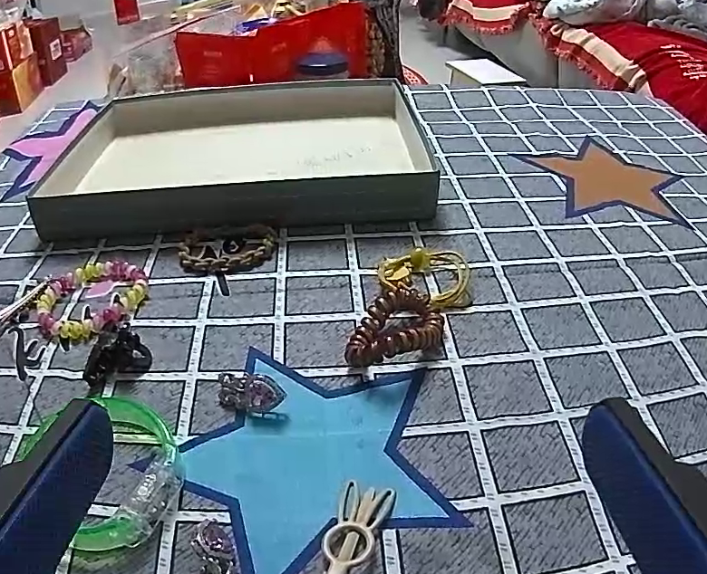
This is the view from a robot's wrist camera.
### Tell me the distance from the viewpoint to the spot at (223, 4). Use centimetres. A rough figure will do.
112 centimetres

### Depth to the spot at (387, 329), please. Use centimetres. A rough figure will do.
29 centimetres

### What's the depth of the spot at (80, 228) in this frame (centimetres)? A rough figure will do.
36 centimetres

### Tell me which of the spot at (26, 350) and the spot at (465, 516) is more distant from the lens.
the spot at (26, 350)

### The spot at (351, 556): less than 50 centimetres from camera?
yes

